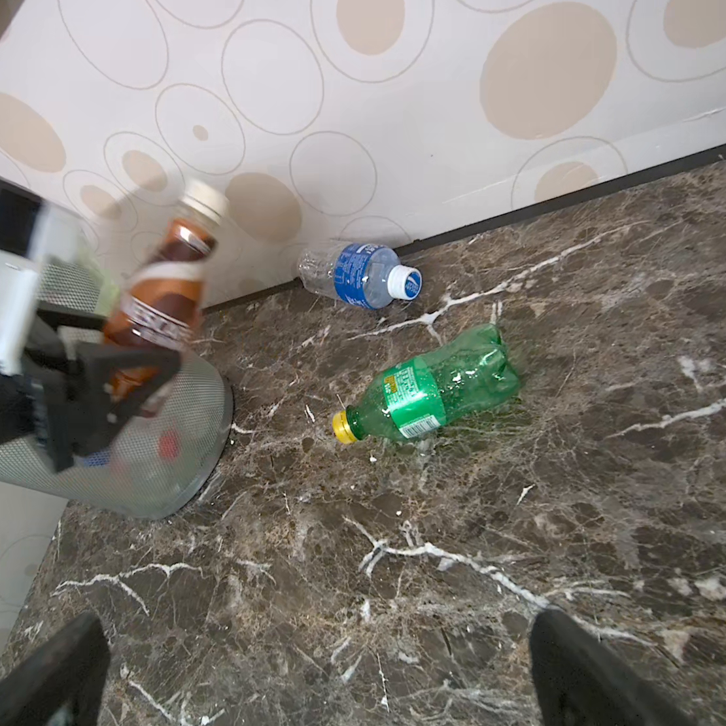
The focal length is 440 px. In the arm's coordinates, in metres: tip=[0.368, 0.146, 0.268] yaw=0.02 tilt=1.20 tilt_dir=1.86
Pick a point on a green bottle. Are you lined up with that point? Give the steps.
Green bottle: at (432, 391)
Spot straight below the gripper: (556, 701)
Gap right in the image ≈ -0.020 m
Gap up in the image ≈ 0.189 m
Image right, in the arm's axes = (cos(yaw), sin(yaw)) = (cos(0.02), sin(0.02)) = (1.000, 0.020)
Image up, in the arm's axes = (-sin(yaw), cos(yaw)) = (-0.020, 1.000)
Move = gap right × image right + gap up × image up = -0.020 × (1.000, 0.020) + 0.189 × (-0.020, 1.000) = (-0.024, 0.189) m
New position = tip + move = (0.368, 0.146) + (-0.024, 0.189) = (0.344, 0.335) m
Length of the move = √((-0.024)² + 0.189²) = 0.191 m
Lined up (within 0.02 m)? 0.191 ≥ 0.02, so no
